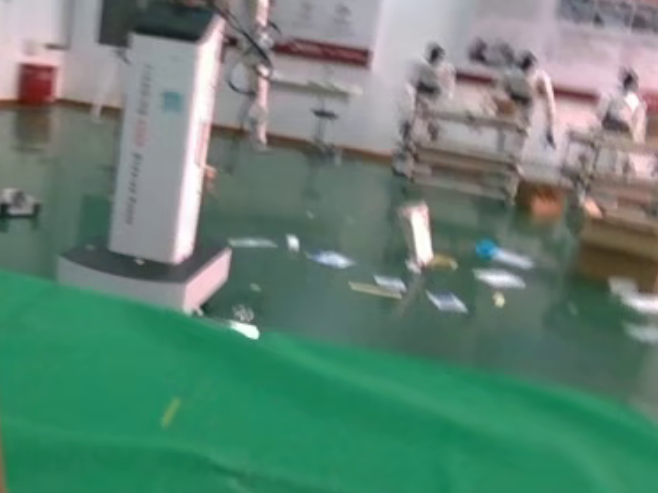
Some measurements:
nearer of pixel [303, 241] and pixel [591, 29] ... pixel [303, 241]
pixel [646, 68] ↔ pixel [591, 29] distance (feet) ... 2.3
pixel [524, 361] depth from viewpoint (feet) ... 10.3
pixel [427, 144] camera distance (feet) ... 24.4
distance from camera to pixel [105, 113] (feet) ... 26.9
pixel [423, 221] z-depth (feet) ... 13.8
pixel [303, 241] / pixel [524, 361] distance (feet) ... 5.8
